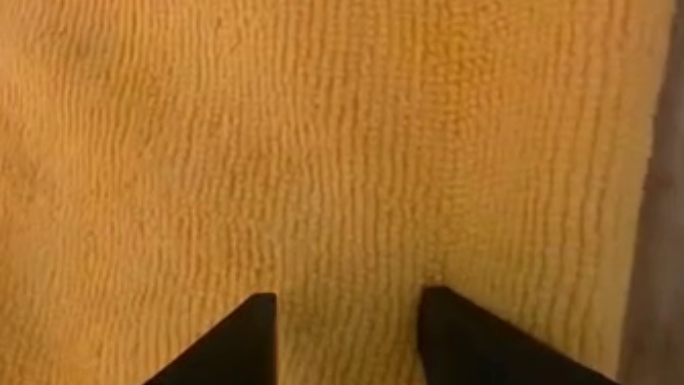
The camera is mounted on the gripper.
- Give the range difference of the spot at pixel [19, 148] relative to the spot at pixel [326, 201]. In cm, please.
- Around 2.6 cm.
- Give the range difference of the spot at pixel [9, 287] relative to the spot at pixel [521, 375]. In cm, please.
- Around 6.9 cm.
- Between the spot at pixel [361, 330] and the spot at pixel [326, 201], how far is it in cm?
- Around 2.3 cm.
- Can you estimate how far the spot at pixel [541, 257] is from the spot at pixel [588, 269] in cm?
- Around 0.7 cm.
- What distance is there between the spot at pixel [19, 148] and the spot at pixel [9, 287] in cm?
- Around 3.2 cm.
- what is distance of the spot at pixel [541, 257] to the camera
In cm, please.
- Around 10.4 cm.
